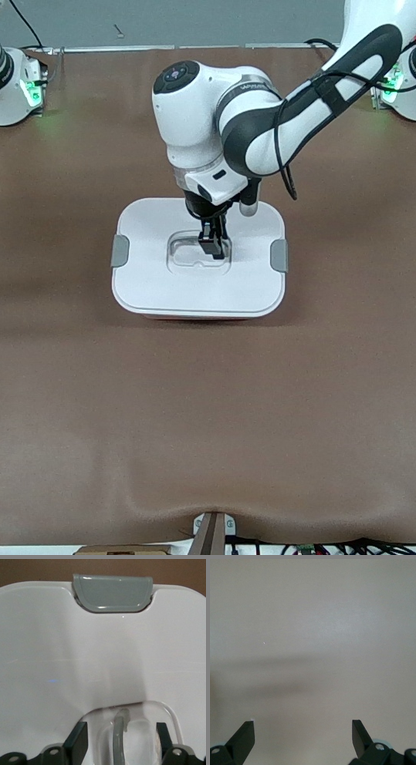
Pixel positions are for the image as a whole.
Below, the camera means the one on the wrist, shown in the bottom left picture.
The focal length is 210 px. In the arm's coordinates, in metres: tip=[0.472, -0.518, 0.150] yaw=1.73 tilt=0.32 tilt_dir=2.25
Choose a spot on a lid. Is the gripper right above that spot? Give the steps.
Lid: at (40, 663)
Going straight down, the gripper lands at: (120, 739)
Gap right in the picture ≈ -0.060 m
Gap up in the picture ≈ 0.061 m
Picture right, in the arm's axes = (cos(yaw), sin(yaw)) = (cos(1.73), sin(1.73)) = (-0.159, 0.987)
Picture up, in the arm's axes = (-sin(yaw), cos(yaw)) = (-0.987, -0.159)
Move = gap right · picture right + gap up · picture up = -0.060 · (-0.159, 0.987) + 0.061 · (-0.987, -0.159) = (-0.051, -0.069) m
Goal = tip + move = (0.472, -0.518) + (-0.051, -0.069) = (0.421, -0.587) m
Distance to move = √((-0.051)² + (-0.069)²) = 0.086 m
Lined up (within 0.02 m)? 0.086 ≥ 0.02, so no
